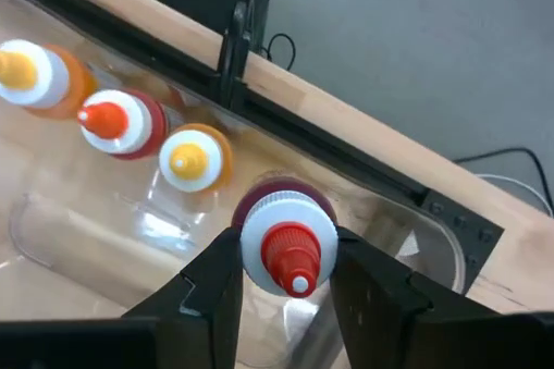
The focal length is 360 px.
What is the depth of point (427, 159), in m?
0.255
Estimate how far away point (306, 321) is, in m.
0.265
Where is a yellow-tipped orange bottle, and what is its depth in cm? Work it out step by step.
Position in the image: (40, 78)
Edge pixels: (16, 104), (42, 45)
Span in the image = √((42 − 16)² + (104 − 45)²) = 64 px
Real span ≈ 2.7 cm
Distance from the camera = focal length × real span ÷ span in the image = 360 × 2.7 ÷ 64 = 15.2 cm
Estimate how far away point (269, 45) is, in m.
1.062
